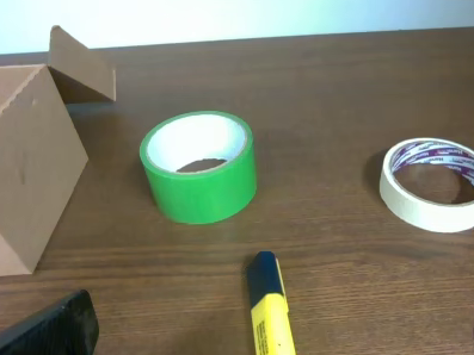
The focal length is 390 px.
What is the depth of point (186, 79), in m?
0.49
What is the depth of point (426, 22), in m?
0.60
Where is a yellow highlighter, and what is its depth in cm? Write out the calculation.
Pixel: (271, 325)
Edges: (253, 323), (288, 316)
Size in pixels = sqrt((288 - 253)**2 + (323 - 316)**2) = 36 px
True size ~ 2.2 cm
Depth = focal length * true size / size in pixels = 390 * 2.2 / 36 = 23.8 cm
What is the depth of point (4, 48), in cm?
56.5
